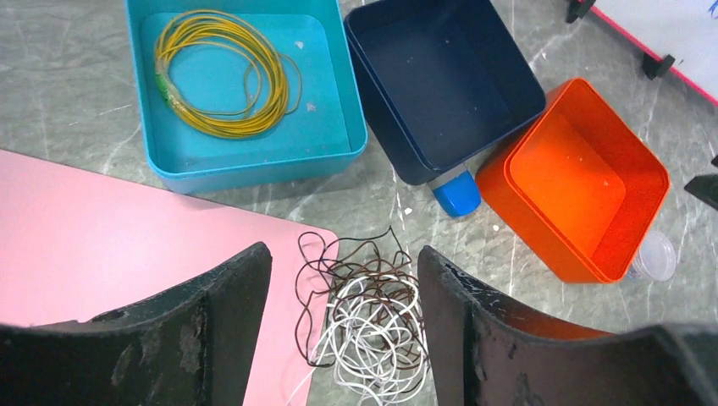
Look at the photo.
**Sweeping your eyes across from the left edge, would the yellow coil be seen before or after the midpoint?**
before

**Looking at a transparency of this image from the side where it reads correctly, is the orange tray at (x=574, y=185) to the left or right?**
right

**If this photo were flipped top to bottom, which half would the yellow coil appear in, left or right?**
left

